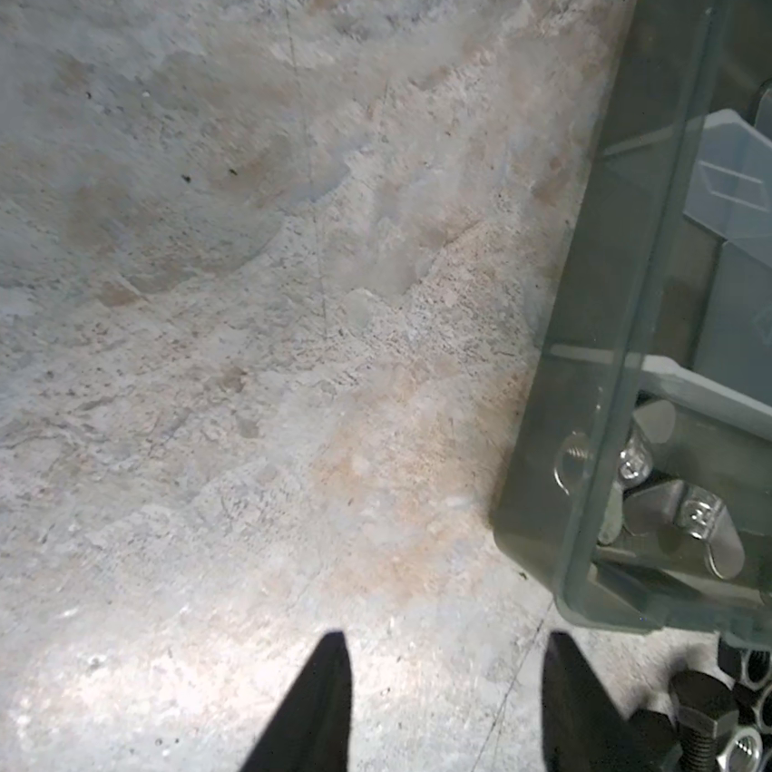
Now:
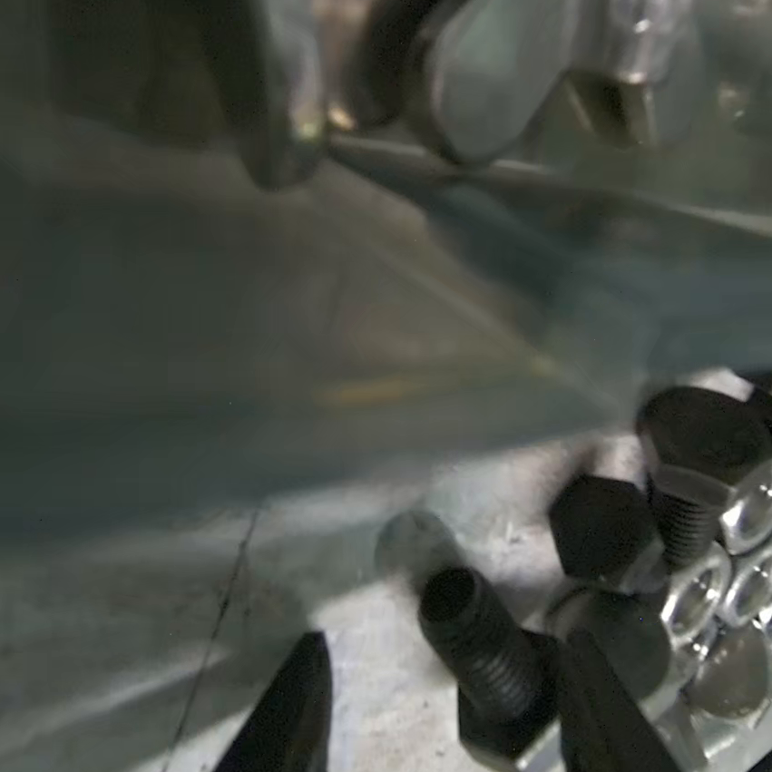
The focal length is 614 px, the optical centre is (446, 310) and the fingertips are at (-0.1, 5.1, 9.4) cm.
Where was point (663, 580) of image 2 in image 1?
out of view
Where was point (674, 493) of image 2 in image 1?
[689, 725]
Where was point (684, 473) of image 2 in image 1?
[691, 711]
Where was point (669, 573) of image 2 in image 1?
out of view
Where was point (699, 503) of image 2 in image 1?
[702, 733]
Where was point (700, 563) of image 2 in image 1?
out of view
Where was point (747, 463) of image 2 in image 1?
[723, 709]
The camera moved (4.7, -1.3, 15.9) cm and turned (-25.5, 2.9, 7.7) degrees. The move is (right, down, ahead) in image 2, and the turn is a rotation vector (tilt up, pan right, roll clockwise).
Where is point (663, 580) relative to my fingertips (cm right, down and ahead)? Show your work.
Match in image 1: out of view, so can't triangulate
Depth ≈ 13.2 cm
Right of the camera ≈ 4.7 cm
Down from the camera ≈ 5.4 cm
From the fingertips = (right, down, depth) - fingertips = (4.7, 5.4, 13.2) - (-0.1, 5.1, 9.4) = (4.8, 0.3, 3.8) cm
Would closing now pinch that exact spot? no
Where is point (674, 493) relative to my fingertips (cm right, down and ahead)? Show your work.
Match in image 1: (689, 725)
Lens distortion: small, but non-square pixels can throw off triangulation
Depth ≈ 11.6 cm
Right of the camera ≈ 4.3 cm
Down from the camera ≈ 3.2 cm
From the fingertips = (right, down, depth) - fingertips = (4.3, 3.2, 11.6) - (-0.1, 5.1, 9.4) = (4.4, -1.9, 2.2) cm
Would closing now pinch that exact spot? no
